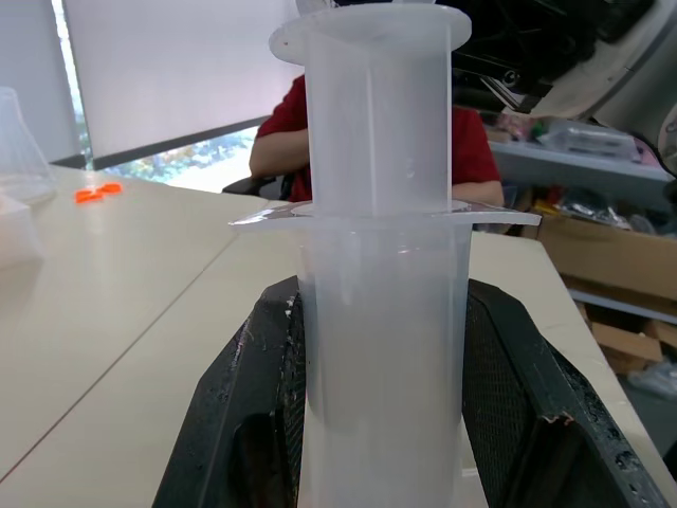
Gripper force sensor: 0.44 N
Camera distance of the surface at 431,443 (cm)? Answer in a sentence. The distance from the camera to the surface at 431,443 is 8.6 centimeters.
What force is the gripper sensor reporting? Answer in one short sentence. The gripper force sensor reports 0.44 N.
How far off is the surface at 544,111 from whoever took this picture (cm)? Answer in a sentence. The surface at 544,111 lies at roughly 16.9 centimeters from the camera.
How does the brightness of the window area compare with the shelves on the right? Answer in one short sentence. The window area is much brighter than the shelves on the right.
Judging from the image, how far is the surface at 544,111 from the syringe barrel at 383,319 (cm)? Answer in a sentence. The syringe barrel at 383,319 lies at a distance from the surface at 544,111 of about 13.7 centimeters.
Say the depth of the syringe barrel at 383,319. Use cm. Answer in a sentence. The syringe barrel at 383,319 is at a depth of 7.8 centimeters.
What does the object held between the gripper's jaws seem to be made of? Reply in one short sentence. It seems to be made of translucent plastic.
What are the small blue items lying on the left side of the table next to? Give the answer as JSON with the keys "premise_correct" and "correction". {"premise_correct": false, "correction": "The small items on the left side of the table are orange, not blue."}
